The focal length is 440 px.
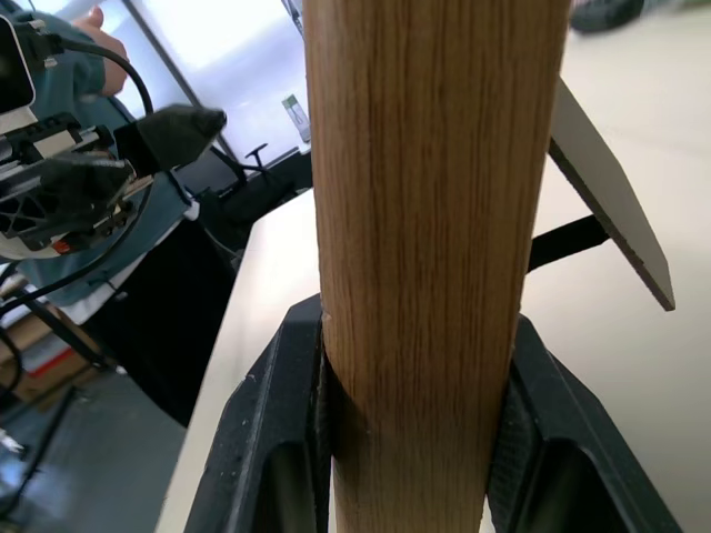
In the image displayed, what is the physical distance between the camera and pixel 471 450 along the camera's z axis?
0.069 m

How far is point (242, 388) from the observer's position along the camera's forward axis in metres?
0.063

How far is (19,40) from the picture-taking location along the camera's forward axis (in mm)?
219

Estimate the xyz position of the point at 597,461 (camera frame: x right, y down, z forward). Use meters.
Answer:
(0.032, 0.025, 0.056)

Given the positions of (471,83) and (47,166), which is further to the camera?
(47,166)

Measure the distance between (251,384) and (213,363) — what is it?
0.408 metres

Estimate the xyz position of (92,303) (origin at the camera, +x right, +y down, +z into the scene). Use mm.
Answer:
(-496, 71, 836)

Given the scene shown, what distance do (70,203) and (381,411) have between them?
166 mm

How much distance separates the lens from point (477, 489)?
73 mm

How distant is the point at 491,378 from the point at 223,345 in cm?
43.9

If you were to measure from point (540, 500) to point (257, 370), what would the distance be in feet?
0.146

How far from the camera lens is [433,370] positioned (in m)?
0.063

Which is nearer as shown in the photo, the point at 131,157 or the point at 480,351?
the point at 480,351

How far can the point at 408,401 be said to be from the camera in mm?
65

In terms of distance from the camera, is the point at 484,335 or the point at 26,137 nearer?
the point at 484,335

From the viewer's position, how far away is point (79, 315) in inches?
32.92

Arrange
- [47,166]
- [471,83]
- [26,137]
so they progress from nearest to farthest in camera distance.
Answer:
[471,83]
[47,166]
[26,137]

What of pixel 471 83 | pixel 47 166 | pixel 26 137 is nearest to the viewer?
pixel 471 83

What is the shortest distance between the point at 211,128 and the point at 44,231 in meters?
0.092

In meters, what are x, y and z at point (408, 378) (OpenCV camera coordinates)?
(0.008, 0.016, 0.063)

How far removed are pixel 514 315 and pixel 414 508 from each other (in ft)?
0.131

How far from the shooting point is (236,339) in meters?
0.465

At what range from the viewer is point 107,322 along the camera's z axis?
0.857m
